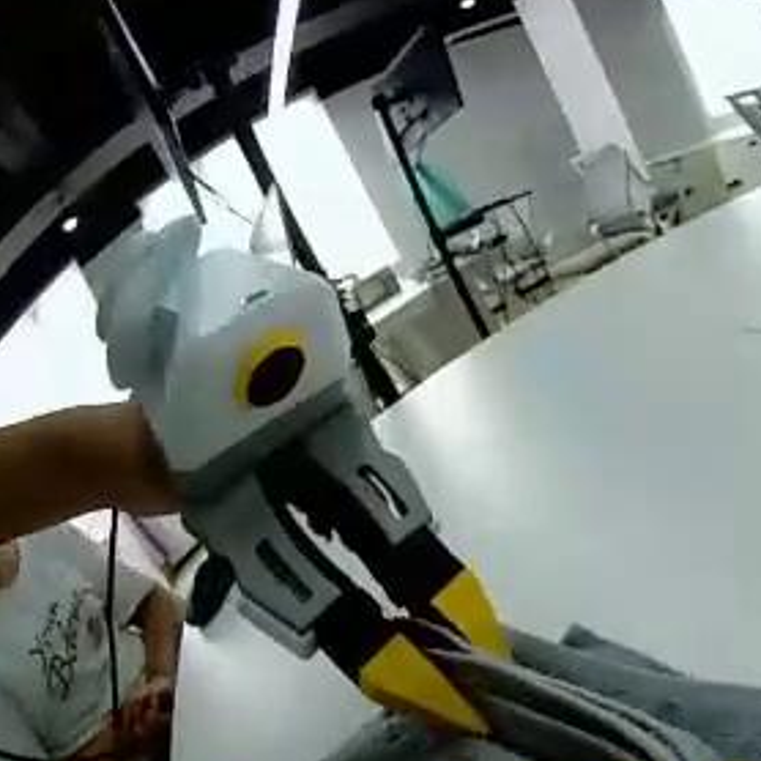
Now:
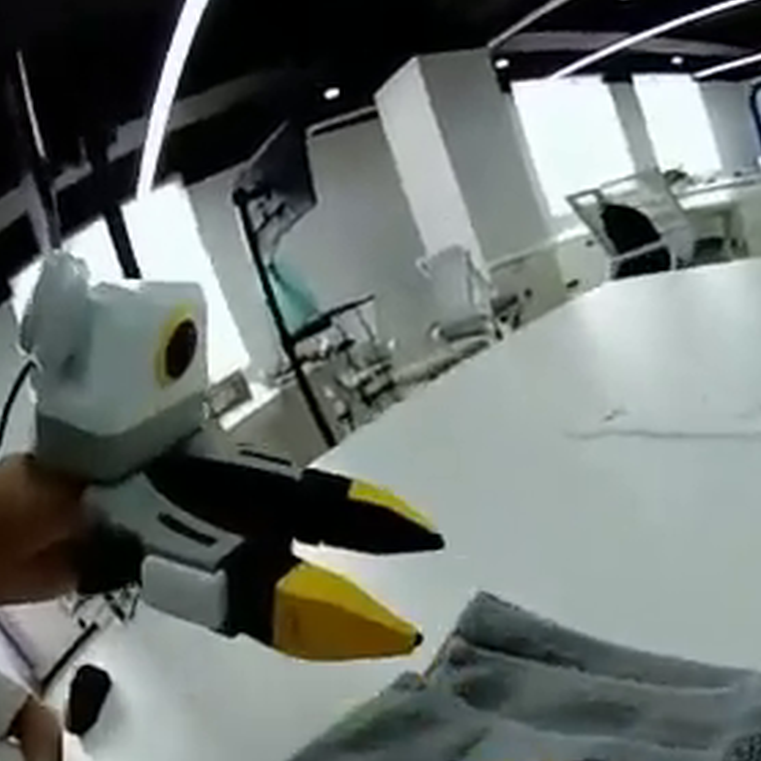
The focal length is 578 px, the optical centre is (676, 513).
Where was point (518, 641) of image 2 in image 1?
moved
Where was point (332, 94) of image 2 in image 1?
[469, 4]
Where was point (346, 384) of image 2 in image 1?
[500, 278]
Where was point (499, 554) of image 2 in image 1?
[661, 456]
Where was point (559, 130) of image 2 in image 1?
[712, 32]
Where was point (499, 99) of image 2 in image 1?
[647, 3]
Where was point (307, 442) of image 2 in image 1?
[460, 334]
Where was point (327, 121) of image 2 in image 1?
[466, 29]
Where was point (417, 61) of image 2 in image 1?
out of view
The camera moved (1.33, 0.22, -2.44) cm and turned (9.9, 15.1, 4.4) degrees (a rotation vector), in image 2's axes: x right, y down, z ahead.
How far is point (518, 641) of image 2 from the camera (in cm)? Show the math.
Match in image 1: it moved, so can't triangulate
Estimated depth ≈ 22.6 cm
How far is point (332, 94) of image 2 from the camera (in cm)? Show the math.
Match in image 1: (469, 4)
Lens distortion: too large to triangulate
Estimated depth ≈ 313.2 cm
